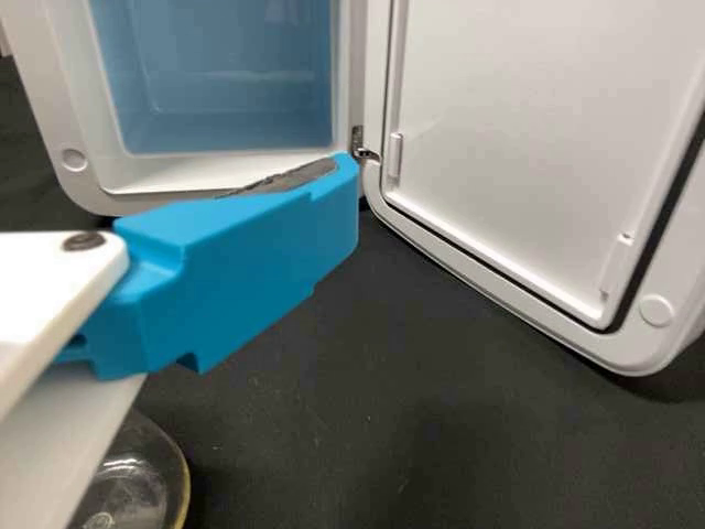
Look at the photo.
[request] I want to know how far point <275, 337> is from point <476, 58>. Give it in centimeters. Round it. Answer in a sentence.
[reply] The actual distance between point <275, 337> and point <476, 58> is close to 21 cm.
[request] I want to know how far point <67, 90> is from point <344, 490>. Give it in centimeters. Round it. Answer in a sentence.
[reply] The actual distance between point <67, 90> and point <344, 490> is close to 34 cm.
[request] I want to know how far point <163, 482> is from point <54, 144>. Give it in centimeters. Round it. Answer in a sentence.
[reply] The actual distance between point <163, 482> and point <54, 144> is close to 28 cm.
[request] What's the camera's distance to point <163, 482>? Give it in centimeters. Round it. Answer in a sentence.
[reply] Looking through the camera, point <163, 482> is about 23 cm away.
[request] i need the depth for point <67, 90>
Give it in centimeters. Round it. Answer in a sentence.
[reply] The camera is separated from point <67, 90> by 36 cm.
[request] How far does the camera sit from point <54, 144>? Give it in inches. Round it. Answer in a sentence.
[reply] The depth of point <54, 144> is 15 in.
